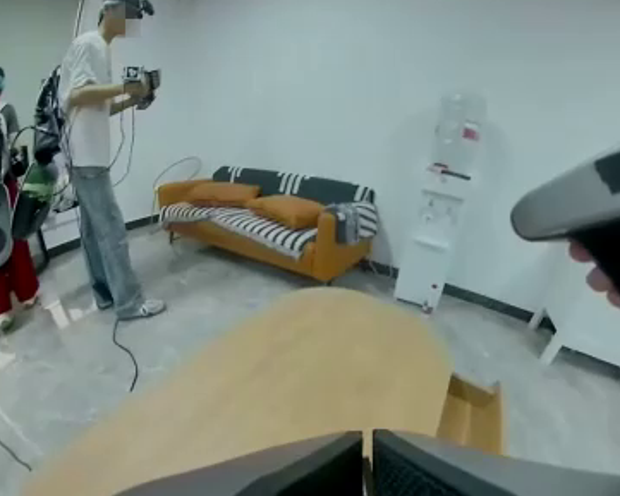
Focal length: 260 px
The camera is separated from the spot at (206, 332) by 1.25 m.
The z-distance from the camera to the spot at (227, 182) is 2.29 m.
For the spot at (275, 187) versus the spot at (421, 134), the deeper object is the spot at (275, 187).
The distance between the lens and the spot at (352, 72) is 1.71 m.
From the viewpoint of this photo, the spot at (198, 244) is 2.38 m away.
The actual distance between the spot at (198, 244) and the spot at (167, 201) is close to 0.46 m.
